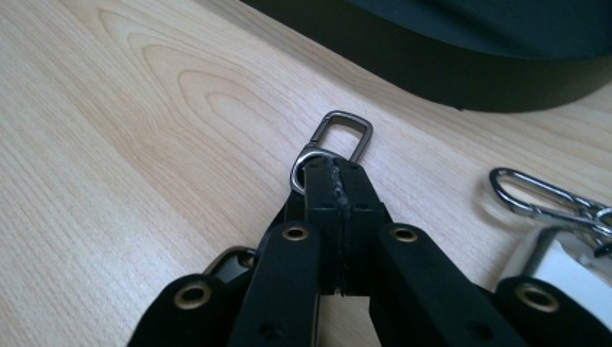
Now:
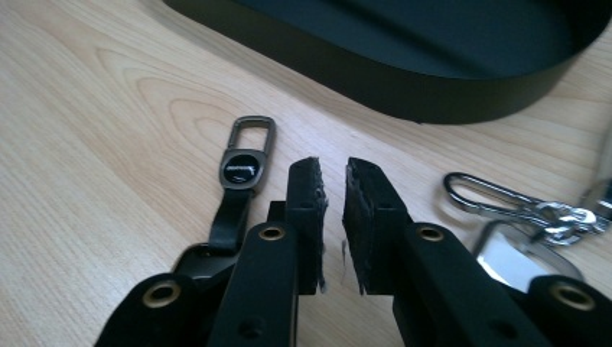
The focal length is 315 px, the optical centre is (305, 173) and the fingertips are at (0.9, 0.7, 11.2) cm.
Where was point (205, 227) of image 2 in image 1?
[216, 216]
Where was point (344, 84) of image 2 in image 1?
[374, 61]
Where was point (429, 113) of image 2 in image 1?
[471, 98]
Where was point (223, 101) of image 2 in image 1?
[238, 75]
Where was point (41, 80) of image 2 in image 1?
[37, 42]
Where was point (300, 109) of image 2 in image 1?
[326, 87]
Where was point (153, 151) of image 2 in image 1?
[159, 127]
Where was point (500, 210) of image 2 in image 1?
[554, 214]
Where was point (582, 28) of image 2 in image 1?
out of view
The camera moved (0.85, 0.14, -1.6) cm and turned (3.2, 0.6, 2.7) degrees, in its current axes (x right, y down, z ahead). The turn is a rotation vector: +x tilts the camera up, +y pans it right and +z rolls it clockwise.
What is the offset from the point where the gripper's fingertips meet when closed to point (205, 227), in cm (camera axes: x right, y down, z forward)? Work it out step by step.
In image 1: (216, 216)
Lens distortion: small
Without the rotation = (216, 216) rotated by (-3.2, -0.6, -2.7) degrees = (214, 239)
Disparity in y = 239 − 227 = 12 px
Pixels from centre = 239 − 173 = 66 px
Depth = (focal length × move down − pixels from centre × move ahead) / disparity = (315 × 0.14 − 66 × (-1.6)) / 12 = (44.1 − (-105.6)) / 12 = 149.7 / 12 = 12.5 cm
Right of the camera = (x − centre x) × depth / focal length = (205 − 305) × 12.5 / 315 = -4.0 cm
Down from the camera = (y − centre y) × depth / focal length = (227 − 173) × 12.5 / 315 = 2.1 cm
From the fingertips = (right, down, depth) − fingertips = (-4.0, 2.1, 12.5) − (0.9, 0.7, 11.2) = (-4.9, 1.4, 1.3) cm
Between the fingers? no
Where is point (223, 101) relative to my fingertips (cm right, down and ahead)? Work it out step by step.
In image 1: (238, 75)
Lens distortion: small
Without the rotation = (238, 75) rotated by (-3.2, -0.6, -2.7) degrees = (232, 97)
Disparity in x = 232 − 223 = 9 px, too small to triangulate
Depth ≈ 16.8 cm
Right of the camera = (x − centre x) × depth / focal length = (223 − 305) × 16.8 / 315 = -4.4 cm
Down from the camera = (y − centre y) × depth / focal length = (101 − 173) × 16.8 / 315 = -3.8 cm
From the fingertips = (right, down, depth) − fingertips = (-4.4, -3.8, 16.8) − (0.9, 0.7, 11.2) = (-5.3, -4.5, 5.6) cm
Between the fingers? no
